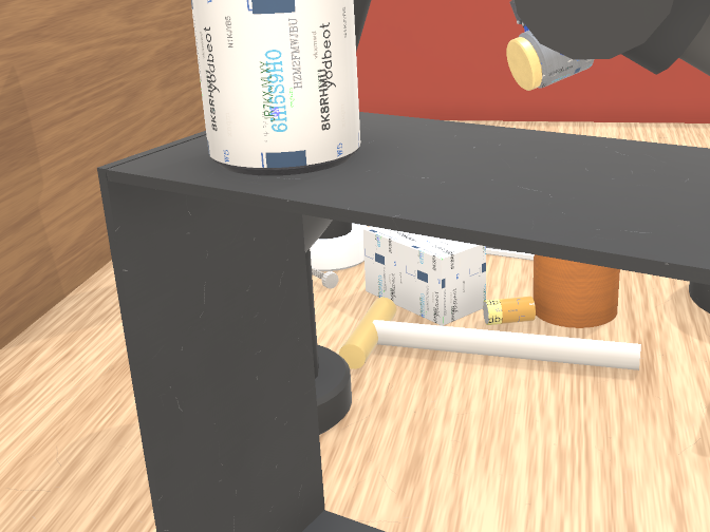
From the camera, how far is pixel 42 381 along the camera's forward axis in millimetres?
900

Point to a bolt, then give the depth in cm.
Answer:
(327,278), 105.9 cm

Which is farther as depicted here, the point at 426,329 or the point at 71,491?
the point at 426,329

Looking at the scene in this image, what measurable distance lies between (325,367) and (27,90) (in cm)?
45.8

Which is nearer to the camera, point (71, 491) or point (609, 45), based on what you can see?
point (609, 45)

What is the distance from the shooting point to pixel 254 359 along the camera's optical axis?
57.7 cm

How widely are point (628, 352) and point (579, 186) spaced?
1.607 feet

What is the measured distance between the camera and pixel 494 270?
109.2cm

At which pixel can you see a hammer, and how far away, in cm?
(480,342), 88.4 cm

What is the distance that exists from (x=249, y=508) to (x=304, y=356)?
0.342 feet

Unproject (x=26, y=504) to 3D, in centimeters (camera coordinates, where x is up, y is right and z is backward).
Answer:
(-18.2, -25.0, -72.0)

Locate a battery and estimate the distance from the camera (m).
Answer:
(508, 310), 0.946 m

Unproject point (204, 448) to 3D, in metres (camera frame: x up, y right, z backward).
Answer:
(-0.107, -0.089, -0.551)

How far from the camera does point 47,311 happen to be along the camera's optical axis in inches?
41.31

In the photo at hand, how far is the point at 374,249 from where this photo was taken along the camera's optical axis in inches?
40.12

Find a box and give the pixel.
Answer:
(425, 273)

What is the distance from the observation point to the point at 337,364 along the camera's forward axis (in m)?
0.825

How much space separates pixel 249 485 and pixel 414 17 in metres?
1.300

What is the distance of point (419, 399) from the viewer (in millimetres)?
829

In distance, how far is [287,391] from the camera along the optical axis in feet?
2.016
